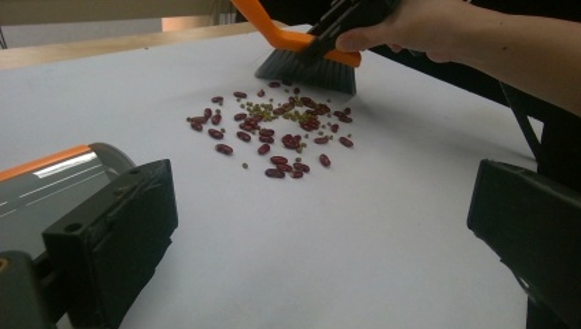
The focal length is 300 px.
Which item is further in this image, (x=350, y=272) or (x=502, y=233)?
(x=350, y=272)

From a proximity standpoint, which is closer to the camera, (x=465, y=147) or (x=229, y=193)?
(x=229, y=193)

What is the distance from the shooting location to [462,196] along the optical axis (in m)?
0.293

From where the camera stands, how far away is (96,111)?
0.280 m

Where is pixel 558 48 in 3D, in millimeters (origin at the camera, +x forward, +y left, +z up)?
(273, -250, 107)

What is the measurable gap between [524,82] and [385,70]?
276mm

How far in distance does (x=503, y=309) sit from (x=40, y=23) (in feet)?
5.256

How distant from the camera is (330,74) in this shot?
43.5 cm

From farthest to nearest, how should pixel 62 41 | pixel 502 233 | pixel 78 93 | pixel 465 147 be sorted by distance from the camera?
pixel 62 41 > pixel 465 147 > pixel 78 93 > pixel 502 233

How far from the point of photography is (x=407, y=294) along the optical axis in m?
0.196

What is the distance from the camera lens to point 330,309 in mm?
178

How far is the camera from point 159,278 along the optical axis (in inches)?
6.74

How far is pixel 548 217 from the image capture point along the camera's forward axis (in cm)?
6.6

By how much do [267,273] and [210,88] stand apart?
0.249m

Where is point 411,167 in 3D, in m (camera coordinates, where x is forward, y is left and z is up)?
(0.316, -0.131, -0.004)

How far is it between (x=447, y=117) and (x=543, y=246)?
16.63 inches

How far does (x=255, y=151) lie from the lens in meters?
0.283

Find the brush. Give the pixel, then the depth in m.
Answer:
[308,58], 0.360 m
